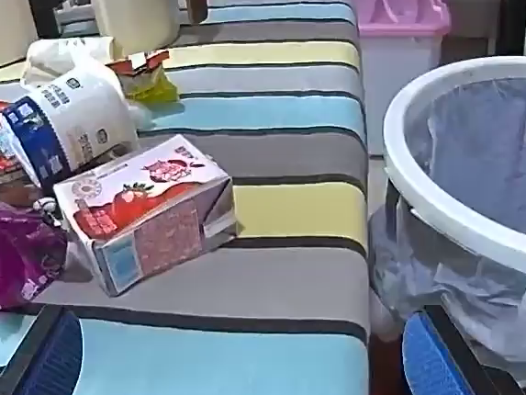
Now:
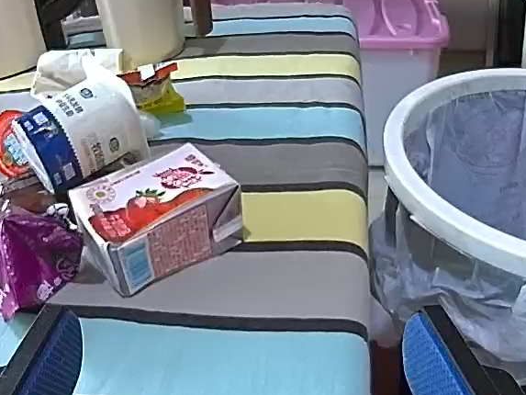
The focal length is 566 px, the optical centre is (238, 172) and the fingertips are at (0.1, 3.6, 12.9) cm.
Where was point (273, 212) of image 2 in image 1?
[267, 206]
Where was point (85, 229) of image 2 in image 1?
[70, 225]
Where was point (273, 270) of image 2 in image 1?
[266, 268]
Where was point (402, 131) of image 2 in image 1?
[403, 121]
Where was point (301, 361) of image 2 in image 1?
[294, 365]
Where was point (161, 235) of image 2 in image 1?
[148, 231]
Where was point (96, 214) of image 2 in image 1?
[81, 210]
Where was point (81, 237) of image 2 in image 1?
[65, 234]
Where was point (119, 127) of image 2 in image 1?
[107, 118]
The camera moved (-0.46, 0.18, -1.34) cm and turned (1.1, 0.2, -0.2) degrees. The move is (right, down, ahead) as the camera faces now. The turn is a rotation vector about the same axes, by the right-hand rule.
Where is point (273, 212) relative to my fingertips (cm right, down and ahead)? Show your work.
Match in image 1: (267, 206)
Lens distortion: small
Corrected for the turn = (267, 206) rotated by (-1.1, -0.2, 0.2) degrees = (265, 217)
Parallax in x = 265 − 273 = -8 px, too small to triangulate
Estimated depth ≈ 30.5 cm
Right of the camera = (x − centre x) × depth / focal length = (273 − 238) × 30.5 / 566 = 1.9 cm
Down from the camera = (y − centre y) × depth / focal length = (212 − 172) × 30.5 / 566 = 2.2 cm
From the fingertips = (right, down, depth) − fingertips = (1.9, 2.2, 30.5) − (0.1, 3.6, 12.9) = (1.8, -1.4, 17.6) cm
Between the fingers? no
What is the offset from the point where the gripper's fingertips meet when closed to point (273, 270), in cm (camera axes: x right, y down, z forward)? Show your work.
Match in image 1: (266, 268)
Lens distortion: small
Corrected for the turn = (266, 268) rotated by (-1.1, -0.2, 0.2) degrees = (264, 279)
Parallax in x = 264 − 273 = -9 px, too small to triangulate
Estimated depth ≈ 26.7 cm
Right of the camera = (x − centre x) × depth / focal length = (273 − 238) × 26.7 / 566 = 1.7 cm
Down from the camera = (y − centre y) × depth / focal length = (270 − 172) × 26.7 / 566 = 4.6 cm
From the fingertips = (right, down, depth) − fingertips = (1.7, 4.6, 26.7) − (0.1, 3.6, 12.9) = (1.6, 1.0, 13.8) cm
Between the fingers? no
